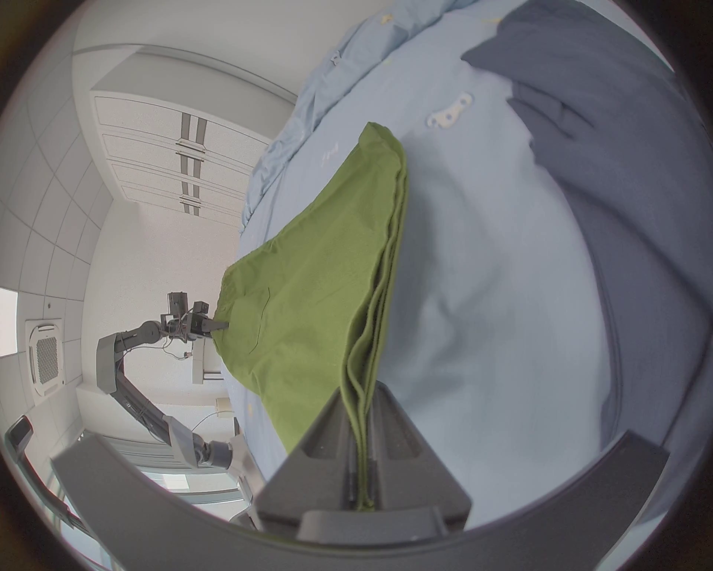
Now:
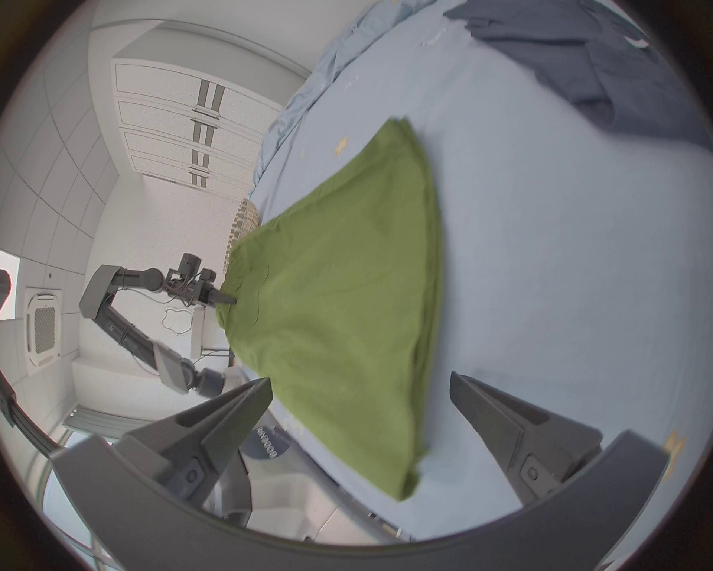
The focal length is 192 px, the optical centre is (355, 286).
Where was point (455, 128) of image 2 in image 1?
[447, 427]
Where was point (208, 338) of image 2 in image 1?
[209, 362]
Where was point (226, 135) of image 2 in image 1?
[213, 167]
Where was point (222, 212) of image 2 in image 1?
[217, 238]
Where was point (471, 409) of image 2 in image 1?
on the gripper
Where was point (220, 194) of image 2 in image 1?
[213, 221]
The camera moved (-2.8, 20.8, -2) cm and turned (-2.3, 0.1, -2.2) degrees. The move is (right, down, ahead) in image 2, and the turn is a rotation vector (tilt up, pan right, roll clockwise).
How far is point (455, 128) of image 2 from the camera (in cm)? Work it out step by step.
Same point in image 1: (447, 427)
Lens distortion: too large to triangulate
Estimated depth ≈ 11.6 cm
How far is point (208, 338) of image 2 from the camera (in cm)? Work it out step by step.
Same point in image 1: (209, 362)
Lens distortion: too large to triangulate
Estimated depth ≈ 268.4 cm
